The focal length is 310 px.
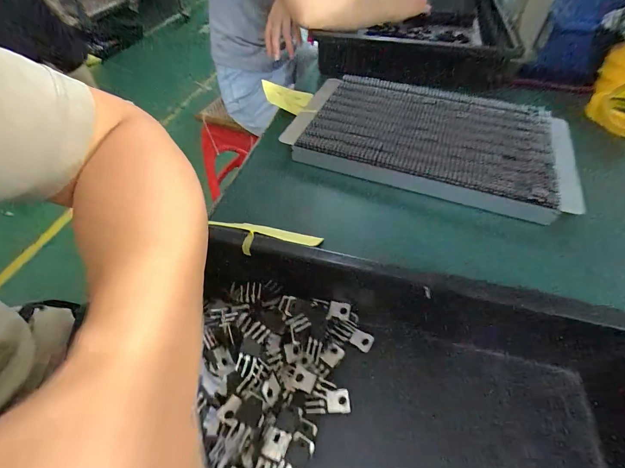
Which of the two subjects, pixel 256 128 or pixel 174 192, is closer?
pixel 174 192

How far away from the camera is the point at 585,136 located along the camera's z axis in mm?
533

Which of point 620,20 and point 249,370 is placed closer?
point 249,370

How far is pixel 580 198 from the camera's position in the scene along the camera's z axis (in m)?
0.370

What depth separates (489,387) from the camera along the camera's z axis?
248mm

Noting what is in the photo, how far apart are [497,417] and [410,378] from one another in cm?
6.7

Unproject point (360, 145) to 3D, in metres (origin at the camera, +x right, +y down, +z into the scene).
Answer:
(0.065, -0.121, 0.427)

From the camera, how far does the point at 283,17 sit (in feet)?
2.328

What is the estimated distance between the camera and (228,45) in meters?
0.814

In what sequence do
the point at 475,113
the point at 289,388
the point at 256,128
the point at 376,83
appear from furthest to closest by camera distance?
the point at 256,128 > the point at 376,83 > the point at 475,113 > the point at 289,388

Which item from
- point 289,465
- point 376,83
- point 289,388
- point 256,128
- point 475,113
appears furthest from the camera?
point 256,128

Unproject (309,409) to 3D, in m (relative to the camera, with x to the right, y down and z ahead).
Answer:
(-0.002, 0.135, 0.240)

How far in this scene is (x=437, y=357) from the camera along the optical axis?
26.3 cm

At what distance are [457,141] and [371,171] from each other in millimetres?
137

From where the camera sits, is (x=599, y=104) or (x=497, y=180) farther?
(x=599, y=104)

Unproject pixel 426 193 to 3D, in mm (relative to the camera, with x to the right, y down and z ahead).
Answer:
(147, -52, 406)

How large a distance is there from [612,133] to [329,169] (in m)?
0.488

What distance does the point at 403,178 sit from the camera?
40.5cm

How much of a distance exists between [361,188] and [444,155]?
0.390ft

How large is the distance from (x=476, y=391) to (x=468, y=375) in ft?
0.039

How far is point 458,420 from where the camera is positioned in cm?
24.1

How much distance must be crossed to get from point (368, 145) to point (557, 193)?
9.00 inches

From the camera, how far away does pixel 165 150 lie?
0.244 m
